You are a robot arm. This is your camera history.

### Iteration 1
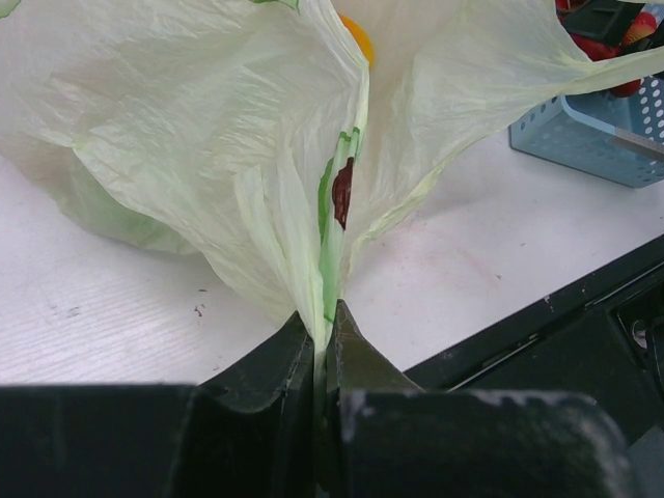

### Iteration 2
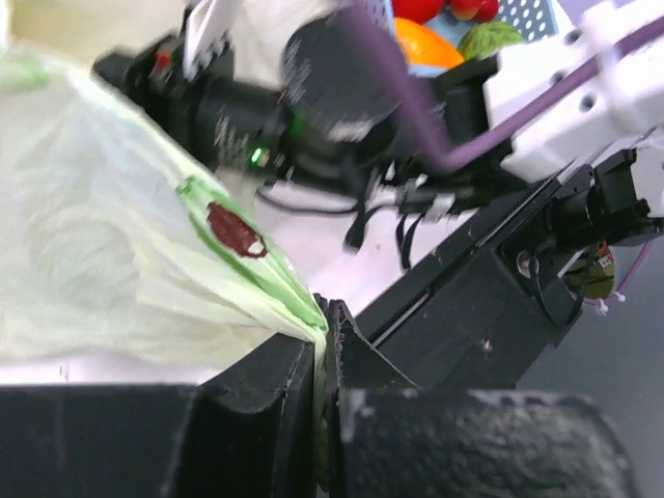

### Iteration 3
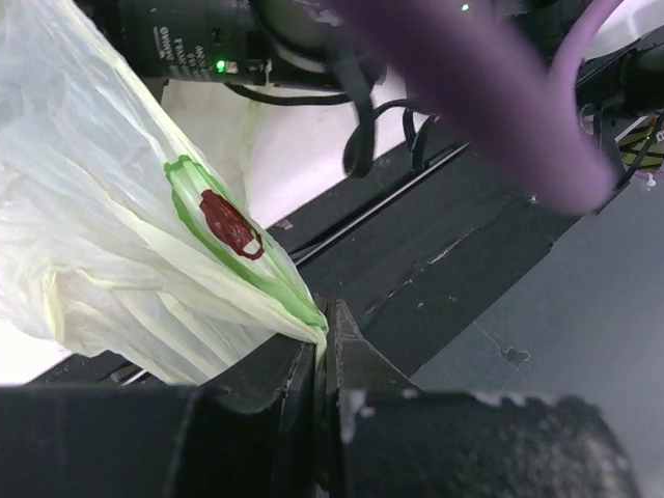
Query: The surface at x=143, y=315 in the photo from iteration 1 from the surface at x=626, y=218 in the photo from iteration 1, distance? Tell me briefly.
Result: Close to 530 mm.
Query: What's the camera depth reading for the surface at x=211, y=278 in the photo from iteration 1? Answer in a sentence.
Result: It's 348 mm away.
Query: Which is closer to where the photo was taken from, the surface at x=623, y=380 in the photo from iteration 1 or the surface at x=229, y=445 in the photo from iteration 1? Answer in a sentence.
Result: The surface at x=229, y=445 in the photo from iteration 1 is closest.
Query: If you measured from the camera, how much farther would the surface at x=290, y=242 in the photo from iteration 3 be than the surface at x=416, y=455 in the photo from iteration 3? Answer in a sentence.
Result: The surface at x=290, y=242 in the photo from iteration 3 is 309 mm farther back.
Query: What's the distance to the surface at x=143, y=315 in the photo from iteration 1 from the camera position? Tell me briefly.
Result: Approximately 326 mm.
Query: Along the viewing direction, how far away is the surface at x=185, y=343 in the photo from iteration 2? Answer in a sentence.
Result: It's 322 mm away.
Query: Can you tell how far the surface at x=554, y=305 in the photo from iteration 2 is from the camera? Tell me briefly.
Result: About 502 mm from the camera.
